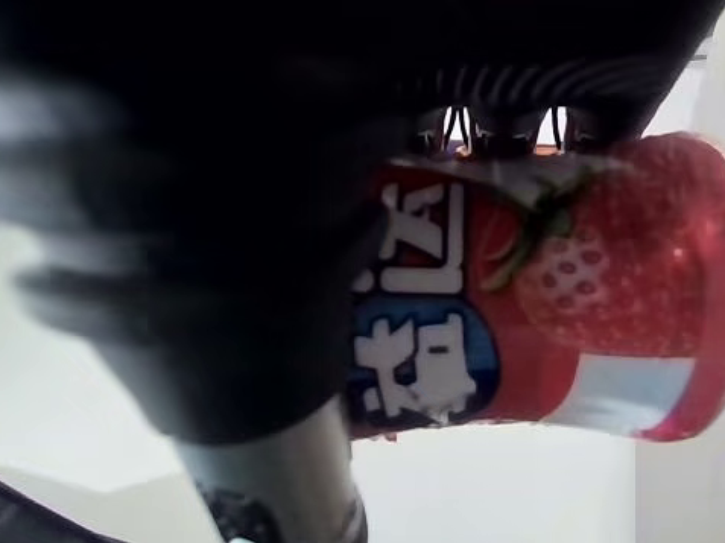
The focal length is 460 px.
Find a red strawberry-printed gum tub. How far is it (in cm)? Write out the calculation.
Pixel: (572, 289)
Opposite edges: (551, 422), (555, 155)
Apparent span = sqrt((555 - 551)**2 + (422 - 155)**2) = 267 px
Physical span ~ 5.0 cm
Depth = focal length * physical span / apparent span = 460 * 5.0 / 267 = 8.6 cm
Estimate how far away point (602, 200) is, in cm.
8.4
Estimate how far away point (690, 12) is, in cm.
5.5
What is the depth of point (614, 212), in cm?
8.4
